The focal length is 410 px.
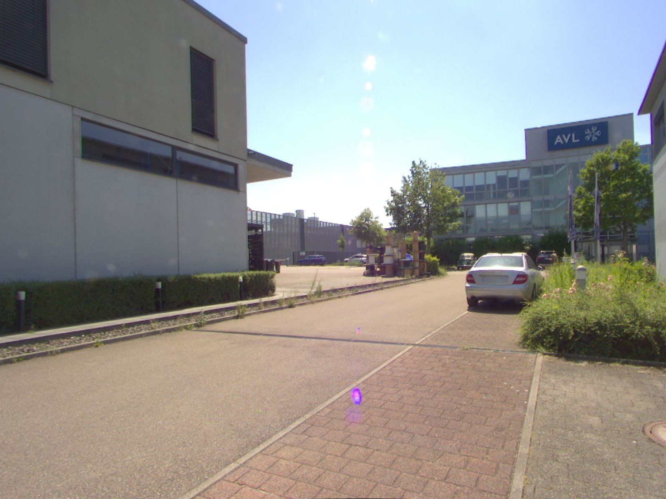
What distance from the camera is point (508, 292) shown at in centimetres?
999

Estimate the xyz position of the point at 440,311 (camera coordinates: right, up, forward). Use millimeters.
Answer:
(2851, -1576, 10662)

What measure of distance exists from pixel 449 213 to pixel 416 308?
2862 centimetres

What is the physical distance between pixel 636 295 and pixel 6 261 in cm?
1189

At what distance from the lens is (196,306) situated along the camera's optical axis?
11.4 m

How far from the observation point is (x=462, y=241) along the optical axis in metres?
43.1

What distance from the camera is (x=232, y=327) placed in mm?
9126

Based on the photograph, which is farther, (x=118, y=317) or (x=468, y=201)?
(x=468, y=201)

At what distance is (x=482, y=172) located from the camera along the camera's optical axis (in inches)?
1818

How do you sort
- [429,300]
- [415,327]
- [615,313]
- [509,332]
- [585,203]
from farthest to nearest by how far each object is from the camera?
1. [585,203]
2. [429,300]
3. [415,327]
4. [509,332]
5. [615,313]

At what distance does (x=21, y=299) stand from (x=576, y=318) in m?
9.71

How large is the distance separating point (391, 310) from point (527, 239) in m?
38.6

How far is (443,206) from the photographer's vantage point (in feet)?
133

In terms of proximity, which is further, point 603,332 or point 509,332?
point 509,332

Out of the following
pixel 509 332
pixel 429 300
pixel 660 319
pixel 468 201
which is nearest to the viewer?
pixel 660 319

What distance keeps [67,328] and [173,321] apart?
79.9 inches

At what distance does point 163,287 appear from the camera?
1072cm

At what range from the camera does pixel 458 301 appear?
1283cm

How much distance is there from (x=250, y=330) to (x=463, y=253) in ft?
124

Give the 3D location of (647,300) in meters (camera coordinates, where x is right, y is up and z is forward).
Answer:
(4.82, -0.75, 5.96)

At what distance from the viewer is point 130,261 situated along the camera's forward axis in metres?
11.2

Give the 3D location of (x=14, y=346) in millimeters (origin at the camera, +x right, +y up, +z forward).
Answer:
(-5144, -1513, 6934)

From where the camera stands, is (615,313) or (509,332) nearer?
(615,313)
